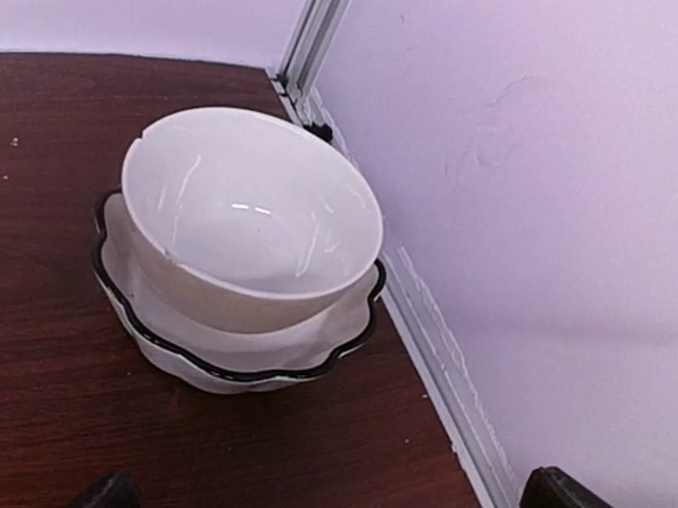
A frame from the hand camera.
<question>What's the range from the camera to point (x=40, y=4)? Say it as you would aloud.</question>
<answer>Thirty-one centimetres</answer>
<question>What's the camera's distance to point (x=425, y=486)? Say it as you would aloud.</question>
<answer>Twenty-one centimetres</answer>
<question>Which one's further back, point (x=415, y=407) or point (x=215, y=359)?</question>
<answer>Point (x=415, y=407)</answer>
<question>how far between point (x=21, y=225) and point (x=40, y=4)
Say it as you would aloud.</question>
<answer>Twenty-four centimetres</answer>
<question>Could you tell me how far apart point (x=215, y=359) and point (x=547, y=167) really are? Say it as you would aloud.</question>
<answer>Twenty centimetres</answer>
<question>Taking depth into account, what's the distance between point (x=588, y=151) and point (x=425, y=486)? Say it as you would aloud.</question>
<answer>Nineteen centimetres</answer>
